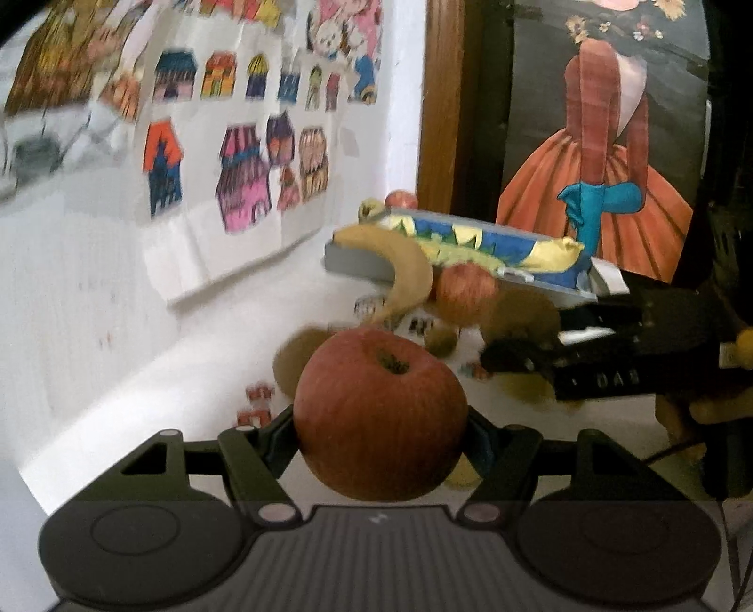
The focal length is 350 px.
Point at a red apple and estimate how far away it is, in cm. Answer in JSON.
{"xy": [380, 413], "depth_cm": 10.5}
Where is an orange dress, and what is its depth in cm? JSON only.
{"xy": [644, 241], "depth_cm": 75.2}
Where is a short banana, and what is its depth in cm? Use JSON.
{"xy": [412, 287], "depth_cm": 32.3}
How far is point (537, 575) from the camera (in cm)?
3.9
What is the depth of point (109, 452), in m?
0.170
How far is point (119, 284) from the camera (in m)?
0.218
